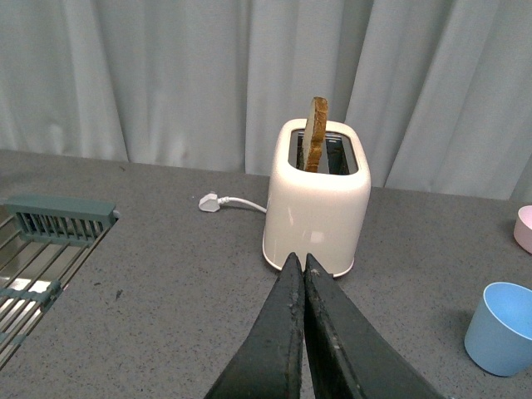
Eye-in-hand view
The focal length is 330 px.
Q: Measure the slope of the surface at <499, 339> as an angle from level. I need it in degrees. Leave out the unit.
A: 89
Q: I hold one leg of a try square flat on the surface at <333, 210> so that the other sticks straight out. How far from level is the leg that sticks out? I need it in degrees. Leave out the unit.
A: 3
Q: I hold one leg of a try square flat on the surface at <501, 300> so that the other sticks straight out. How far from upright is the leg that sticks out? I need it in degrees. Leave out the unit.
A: 68
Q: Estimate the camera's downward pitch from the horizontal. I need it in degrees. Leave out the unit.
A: 33
